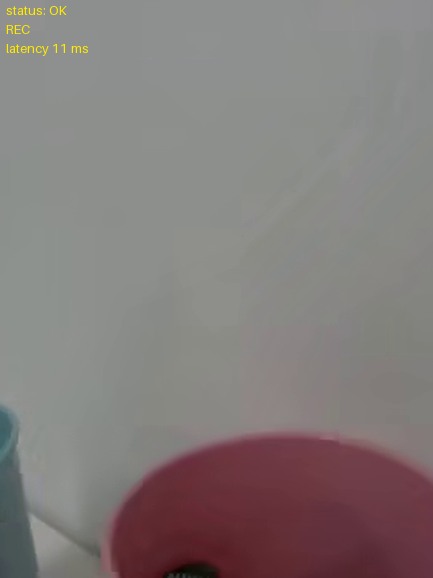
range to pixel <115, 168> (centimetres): 41.9
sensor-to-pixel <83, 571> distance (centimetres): 56.3
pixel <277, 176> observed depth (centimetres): 33.5
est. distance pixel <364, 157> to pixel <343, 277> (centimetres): 6.3
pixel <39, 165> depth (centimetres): 47.6
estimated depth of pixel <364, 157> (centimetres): 29.9
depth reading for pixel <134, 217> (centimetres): 42.0
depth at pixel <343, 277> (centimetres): 32.3
